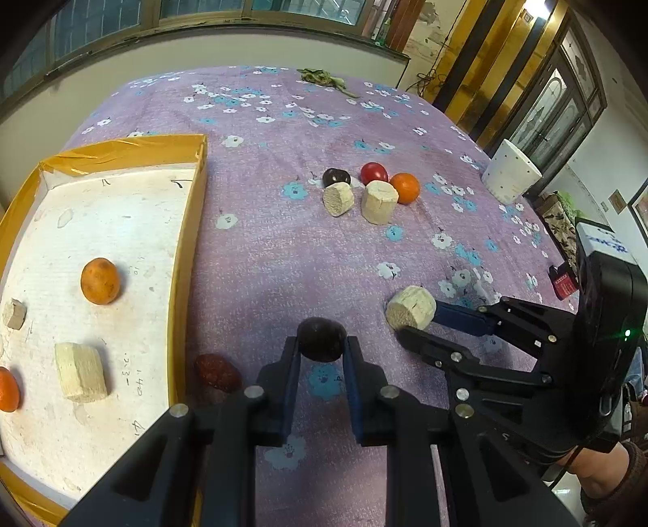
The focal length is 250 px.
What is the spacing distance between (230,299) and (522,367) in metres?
0.290

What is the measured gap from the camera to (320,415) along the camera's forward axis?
135 mm

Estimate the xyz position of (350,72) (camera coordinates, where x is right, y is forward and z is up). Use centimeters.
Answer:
(16.5, 98.1, 110.2)

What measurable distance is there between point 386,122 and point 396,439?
0.481 metres

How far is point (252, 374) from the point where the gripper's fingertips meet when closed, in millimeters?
47

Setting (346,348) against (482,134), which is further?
(482,134)

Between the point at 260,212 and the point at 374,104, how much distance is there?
1.417 ft

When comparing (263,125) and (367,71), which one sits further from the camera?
(367,71)

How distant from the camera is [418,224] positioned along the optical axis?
9.68 inches

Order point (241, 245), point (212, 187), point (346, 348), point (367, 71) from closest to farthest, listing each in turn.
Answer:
point (346, 348) < point (241, 245) < point (212, 187) < point (367, 71)

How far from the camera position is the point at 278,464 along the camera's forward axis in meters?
0.114

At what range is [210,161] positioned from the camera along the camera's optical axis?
0.222 m

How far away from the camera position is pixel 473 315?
0.154m

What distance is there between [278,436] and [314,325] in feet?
0.181

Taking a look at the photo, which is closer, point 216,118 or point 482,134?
point 216,118

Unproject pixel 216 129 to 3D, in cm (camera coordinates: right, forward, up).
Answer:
(-13.0, 25.4, 18.9)

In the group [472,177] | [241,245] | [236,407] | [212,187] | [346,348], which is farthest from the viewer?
[472,177]

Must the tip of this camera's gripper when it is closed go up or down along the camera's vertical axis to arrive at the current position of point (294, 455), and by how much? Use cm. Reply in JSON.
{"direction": "down", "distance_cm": 6.8}

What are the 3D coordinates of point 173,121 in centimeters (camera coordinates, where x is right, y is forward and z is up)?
(-20.4, 25.1, 22.1)

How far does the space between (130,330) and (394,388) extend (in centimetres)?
15.7

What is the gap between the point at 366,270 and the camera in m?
0.197

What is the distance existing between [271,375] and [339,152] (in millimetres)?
272

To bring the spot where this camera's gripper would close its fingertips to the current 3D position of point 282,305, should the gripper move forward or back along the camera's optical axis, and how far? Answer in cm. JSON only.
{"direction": "forward", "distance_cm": 3.5}

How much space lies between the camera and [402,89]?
1.129 metres

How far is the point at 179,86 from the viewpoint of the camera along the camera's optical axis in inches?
11.75

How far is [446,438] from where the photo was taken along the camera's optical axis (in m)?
0.061

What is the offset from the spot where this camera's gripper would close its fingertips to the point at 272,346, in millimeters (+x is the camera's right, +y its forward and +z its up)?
(-30, 20, -7)
